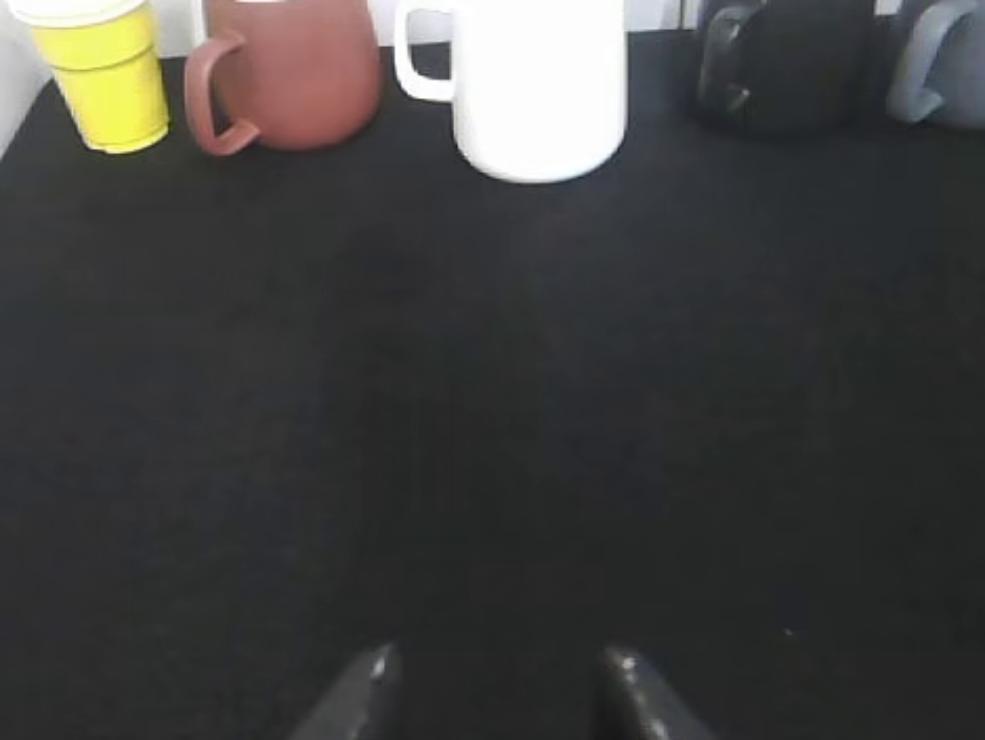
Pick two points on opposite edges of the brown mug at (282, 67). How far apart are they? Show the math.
Real size ≈ 10.5 cm
Edge pixels: (185, 67), (381, 67)
Size in the image = 381 − 185 = 196 px
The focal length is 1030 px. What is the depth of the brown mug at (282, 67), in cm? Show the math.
Distance from the camera = focal length × real size / size in the image = 1030 × 10.5 / 196 = 55.2 cm
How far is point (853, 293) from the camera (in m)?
0.435
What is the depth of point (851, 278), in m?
0.441
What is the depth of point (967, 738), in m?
0.296
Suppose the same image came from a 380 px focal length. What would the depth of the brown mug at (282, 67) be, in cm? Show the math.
Distance from the camera = focal length × real size / size in the image = 380 × 10.5 / 196 = 20.4 cm
